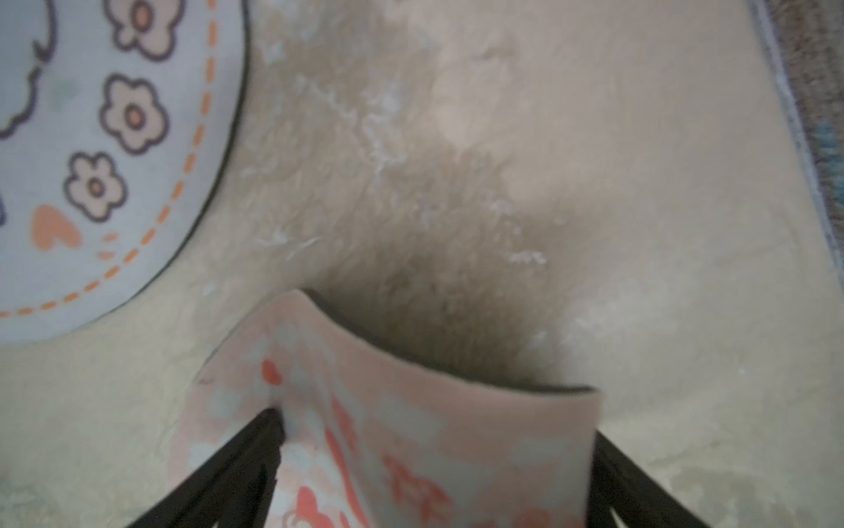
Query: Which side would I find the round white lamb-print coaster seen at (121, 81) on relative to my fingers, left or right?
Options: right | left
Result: left
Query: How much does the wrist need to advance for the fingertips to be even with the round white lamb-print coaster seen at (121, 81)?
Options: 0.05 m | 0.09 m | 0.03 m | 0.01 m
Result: 0.03 m
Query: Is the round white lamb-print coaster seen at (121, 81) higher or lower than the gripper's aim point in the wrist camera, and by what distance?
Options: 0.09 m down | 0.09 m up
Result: 0.09 m up
